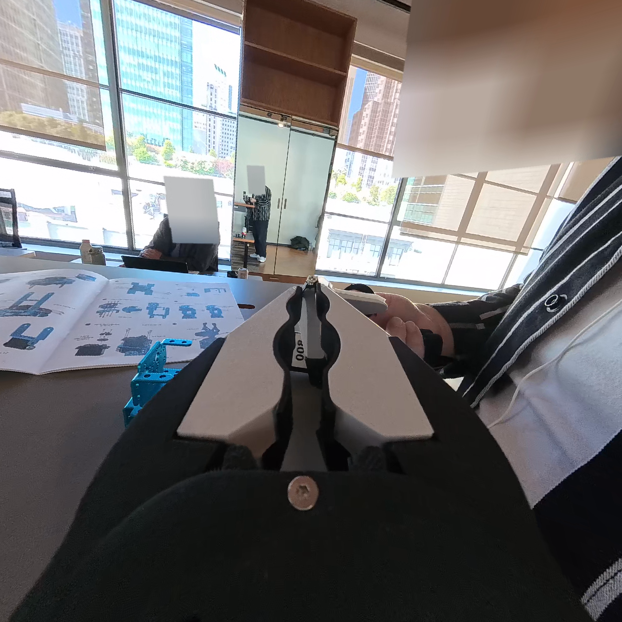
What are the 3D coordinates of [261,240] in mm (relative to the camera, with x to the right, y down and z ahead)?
(-537, -775, 2858)

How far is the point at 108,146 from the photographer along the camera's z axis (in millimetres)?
2766

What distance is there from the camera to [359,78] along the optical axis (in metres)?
2.885

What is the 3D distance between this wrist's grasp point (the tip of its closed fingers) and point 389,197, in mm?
3947

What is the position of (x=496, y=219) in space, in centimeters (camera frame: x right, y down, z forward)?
(289.1, -143.2, 406.8)

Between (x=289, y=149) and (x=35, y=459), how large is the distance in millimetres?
2920

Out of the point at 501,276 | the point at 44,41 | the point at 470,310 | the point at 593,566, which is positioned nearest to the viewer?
the point at 593,566

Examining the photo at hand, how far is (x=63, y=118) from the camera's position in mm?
2600

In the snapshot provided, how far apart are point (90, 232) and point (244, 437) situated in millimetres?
4058

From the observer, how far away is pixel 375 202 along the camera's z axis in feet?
11.804

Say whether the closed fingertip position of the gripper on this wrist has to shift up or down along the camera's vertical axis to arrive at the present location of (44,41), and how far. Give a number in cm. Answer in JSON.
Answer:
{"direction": "up", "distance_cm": 242.2}

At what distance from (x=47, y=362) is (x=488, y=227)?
200.22 inches

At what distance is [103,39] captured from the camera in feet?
7.975

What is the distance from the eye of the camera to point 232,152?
3022 mm

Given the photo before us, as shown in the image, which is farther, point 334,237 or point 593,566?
point 334,237

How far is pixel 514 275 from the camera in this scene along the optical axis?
4.594m

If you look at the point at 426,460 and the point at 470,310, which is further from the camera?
the point at 470,310

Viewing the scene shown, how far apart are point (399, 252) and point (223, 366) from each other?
167.05 inches

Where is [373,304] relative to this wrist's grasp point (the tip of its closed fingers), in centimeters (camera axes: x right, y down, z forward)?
(4.6, 0.9, 4.0)

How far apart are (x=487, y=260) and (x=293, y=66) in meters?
3.926

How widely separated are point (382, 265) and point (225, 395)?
415.7 cm

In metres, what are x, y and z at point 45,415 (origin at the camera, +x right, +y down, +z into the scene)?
(-0.209, 0.082, 0.205)

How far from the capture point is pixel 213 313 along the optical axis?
1.392 ft

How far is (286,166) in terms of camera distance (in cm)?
261.8

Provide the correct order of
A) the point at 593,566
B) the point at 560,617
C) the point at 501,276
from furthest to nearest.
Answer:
the point at 501,276, the point at 593,566, the point at 560,617

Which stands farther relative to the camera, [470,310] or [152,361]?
[470,310]

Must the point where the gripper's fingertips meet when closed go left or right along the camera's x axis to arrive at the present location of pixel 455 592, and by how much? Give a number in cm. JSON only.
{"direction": "right", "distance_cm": 2.2}
